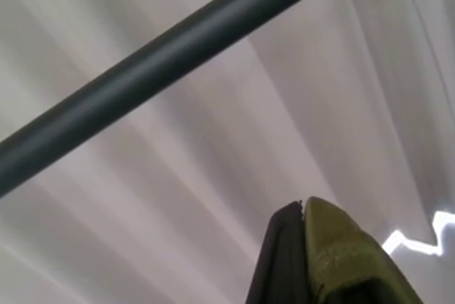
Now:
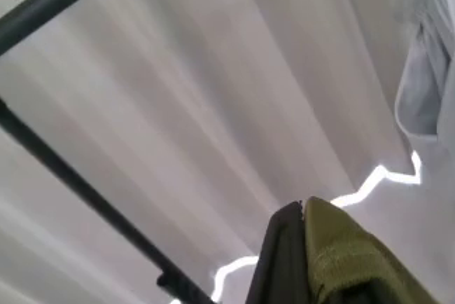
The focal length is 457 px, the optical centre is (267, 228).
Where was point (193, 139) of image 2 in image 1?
[190, 213]
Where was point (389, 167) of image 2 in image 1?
[408, 234]
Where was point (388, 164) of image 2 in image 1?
[406, 231]
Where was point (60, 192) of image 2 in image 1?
[34, 275]
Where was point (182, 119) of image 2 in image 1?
[177, 193]
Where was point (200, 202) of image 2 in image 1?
[197, 276]
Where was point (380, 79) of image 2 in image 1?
[402, 143]
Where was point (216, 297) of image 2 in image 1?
out of view
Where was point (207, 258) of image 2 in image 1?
out of view
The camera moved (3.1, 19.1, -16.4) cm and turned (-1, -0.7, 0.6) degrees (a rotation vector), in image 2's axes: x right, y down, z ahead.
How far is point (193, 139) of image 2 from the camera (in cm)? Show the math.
Same point in image 1: (190, 213)
Lens distortion: small
Corrected for the turn = (190, 213) rotated by (1, 0.7, -0.6) degrees = (195, 206)
Parallax in y = 206 - 139 = 67 px
Pixels from centre = 206 - 228 = -22 px
Depth = (focal length * move down - pixels from centre * move ahead) / parallax = (457 * 19.1 - (-22) * (-16.4)) / 67 = (8728.7 - 360.8) / 67 = 8367.9 / 67 = 124.9 cm
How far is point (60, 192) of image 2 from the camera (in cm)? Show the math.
Same point in image 1: (34, 275)
Lens distortion: small
Corrected for the turn = (34, 275) rotated by (1, 0.7, -0.6) degrees = (42, 269)
Parallax in y = 269 - 192 = 77 px
Pixels from centre = 269 - 228 = 41 px
Depth = (focal length * move down - pixels from centre * move ahead) / parallax = (457 * 19.1 - 41 * (-16.4)) / 77 = (8728.7 - (-672.4)) / 77 = 9401.1 / 77 = 122.1 cm
